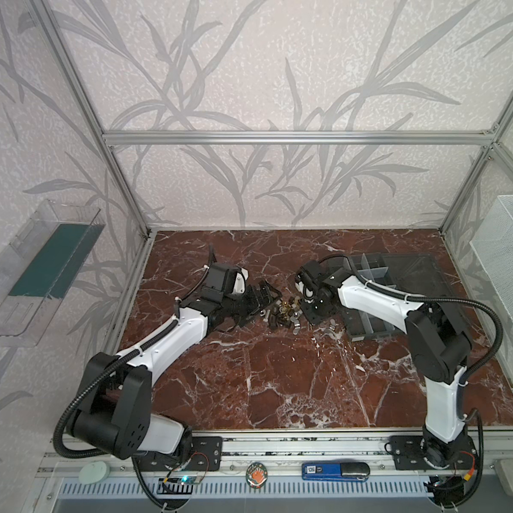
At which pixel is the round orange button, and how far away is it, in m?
(257, 476), 0.719 m
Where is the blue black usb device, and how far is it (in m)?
(327, 472), 0.693 m
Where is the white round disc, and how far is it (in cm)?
(96, 471), 71.1 cm
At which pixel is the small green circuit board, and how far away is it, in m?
(187, 479), 0.720 m
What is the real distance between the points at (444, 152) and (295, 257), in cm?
61.0
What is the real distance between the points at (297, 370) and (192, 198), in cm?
71.7
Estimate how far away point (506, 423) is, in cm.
80.4
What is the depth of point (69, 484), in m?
0.72
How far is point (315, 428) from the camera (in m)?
0.80
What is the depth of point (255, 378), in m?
0.88
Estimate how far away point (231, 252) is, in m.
1.18
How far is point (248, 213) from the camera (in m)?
1.23
